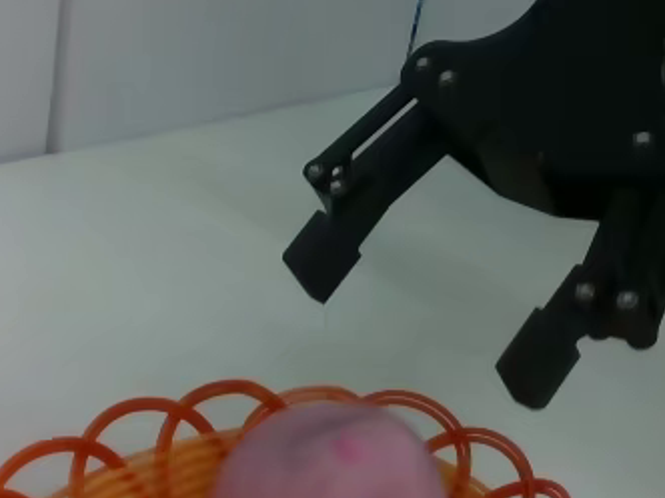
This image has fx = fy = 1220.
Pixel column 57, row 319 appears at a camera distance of 45.5 cm.
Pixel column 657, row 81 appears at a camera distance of 28.1 cm.
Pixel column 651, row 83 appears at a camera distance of 28.1 cm.
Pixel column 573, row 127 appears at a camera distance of 28.2 cm.
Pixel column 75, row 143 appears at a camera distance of 63.7 cm.
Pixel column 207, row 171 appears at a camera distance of 65.4 cm.
